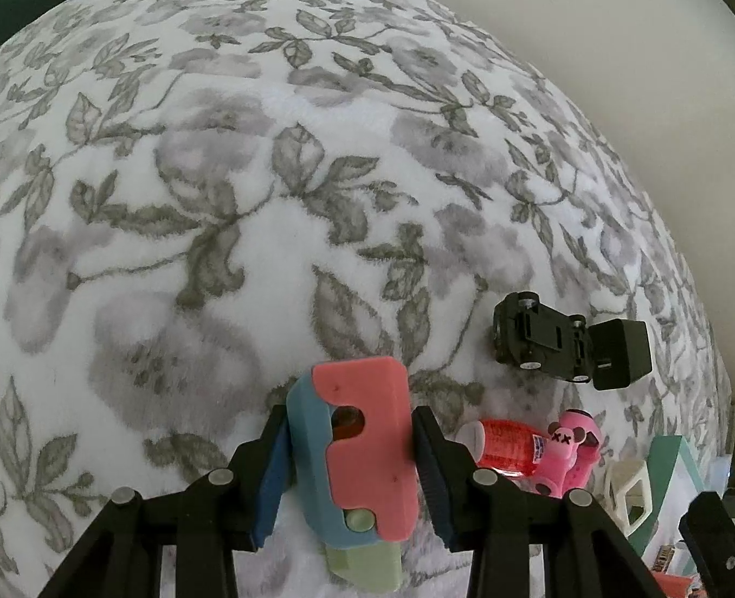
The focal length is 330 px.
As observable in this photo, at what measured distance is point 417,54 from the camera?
0.224 meters

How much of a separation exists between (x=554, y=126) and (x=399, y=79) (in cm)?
17.0

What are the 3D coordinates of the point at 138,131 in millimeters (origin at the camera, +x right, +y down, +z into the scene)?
(-121, -95, 132)

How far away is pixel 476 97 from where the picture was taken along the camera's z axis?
225 millimetres

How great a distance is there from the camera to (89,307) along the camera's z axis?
0.339 feet

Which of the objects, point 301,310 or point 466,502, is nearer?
point 466,502

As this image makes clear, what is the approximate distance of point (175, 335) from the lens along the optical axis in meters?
0.113

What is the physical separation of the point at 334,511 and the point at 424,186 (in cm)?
15.7

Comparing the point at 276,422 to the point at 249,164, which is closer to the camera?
the point at 276,422

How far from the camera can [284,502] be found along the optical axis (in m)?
0.107

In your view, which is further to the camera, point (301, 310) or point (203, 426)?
point (301, 310)

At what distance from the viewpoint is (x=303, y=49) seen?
18.7cm

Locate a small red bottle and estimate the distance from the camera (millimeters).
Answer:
(505, 440), 124 millimeters

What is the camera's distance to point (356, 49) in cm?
20.3

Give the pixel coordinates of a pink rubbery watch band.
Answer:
(570, 453)

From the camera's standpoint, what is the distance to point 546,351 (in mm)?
136

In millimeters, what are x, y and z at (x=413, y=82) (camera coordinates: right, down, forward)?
(36, -160, 206)

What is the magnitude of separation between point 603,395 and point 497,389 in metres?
0.101

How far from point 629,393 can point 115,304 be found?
320 millimetres

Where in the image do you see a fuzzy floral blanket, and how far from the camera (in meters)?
(242,201), 0.137 meters
